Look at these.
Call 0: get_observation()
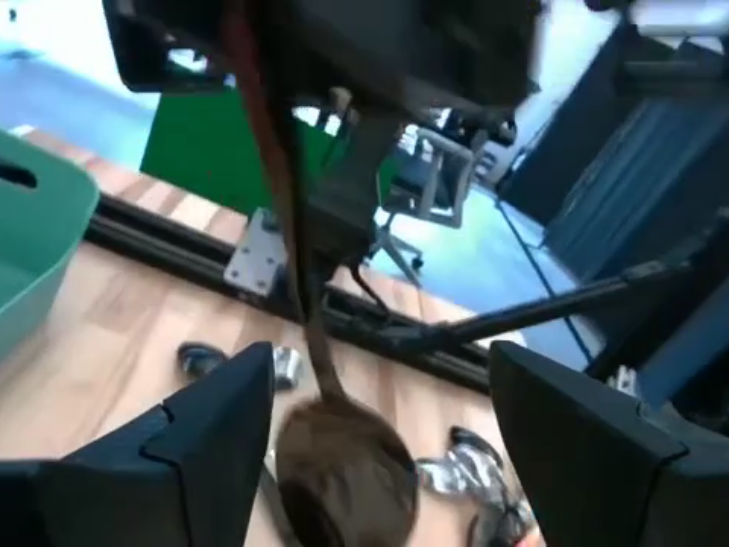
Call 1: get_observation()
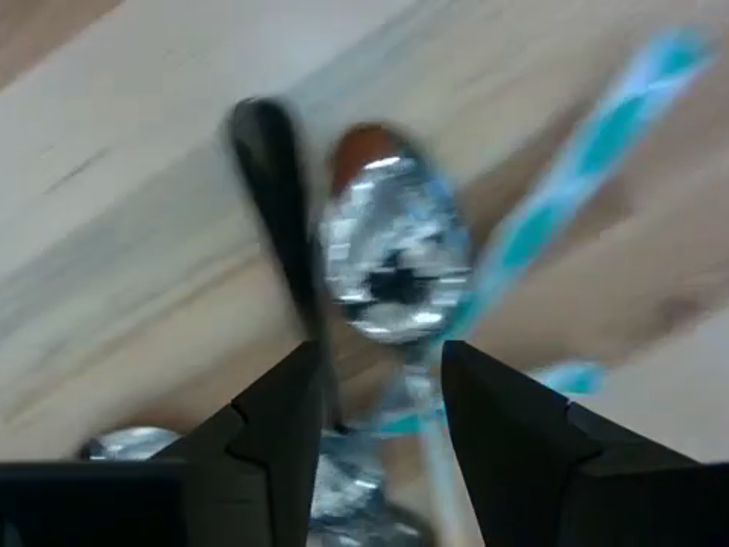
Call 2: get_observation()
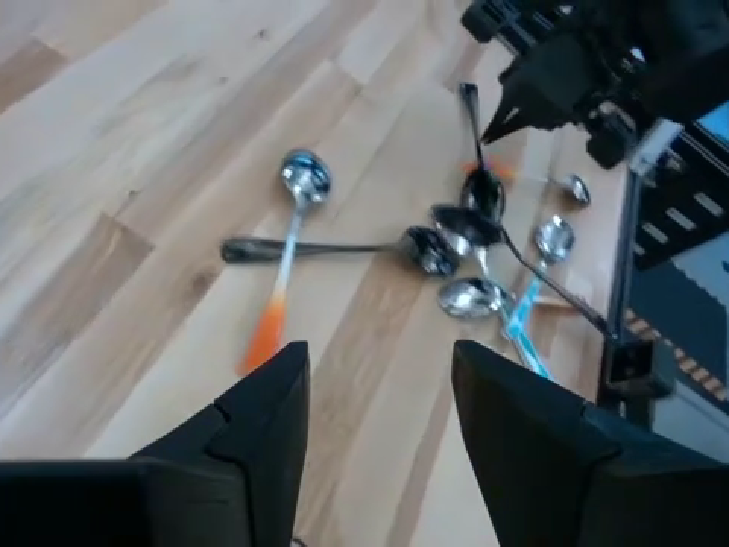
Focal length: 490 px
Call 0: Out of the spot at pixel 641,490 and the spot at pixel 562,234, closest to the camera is the spot at pixel 641,490.
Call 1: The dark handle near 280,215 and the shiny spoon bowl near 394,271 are 0.04m apart.
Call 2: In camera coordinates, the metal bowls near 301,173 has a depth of 0.39m.
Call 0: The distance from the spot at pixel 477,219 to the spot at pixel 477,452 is 3.71m.
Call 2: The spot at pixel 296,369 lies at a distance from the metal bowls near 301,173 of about 0.31m.
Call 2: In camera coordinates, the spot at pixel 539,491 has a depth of 0.07m.
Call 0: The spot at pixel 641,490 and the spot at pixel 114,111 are 3.08m apart.
